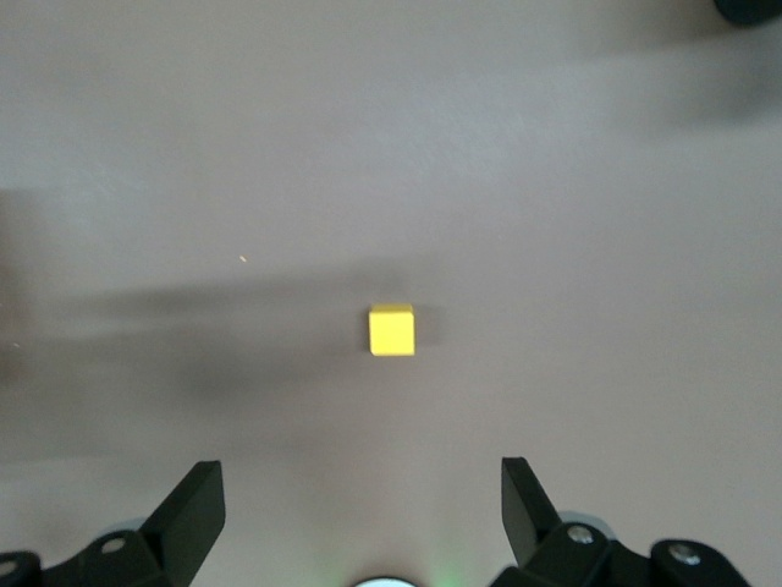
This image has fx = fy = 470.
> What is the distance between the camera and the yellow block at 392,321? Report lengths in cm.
54.2cm
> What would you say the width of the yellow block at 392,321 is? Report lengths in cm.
5.1cm
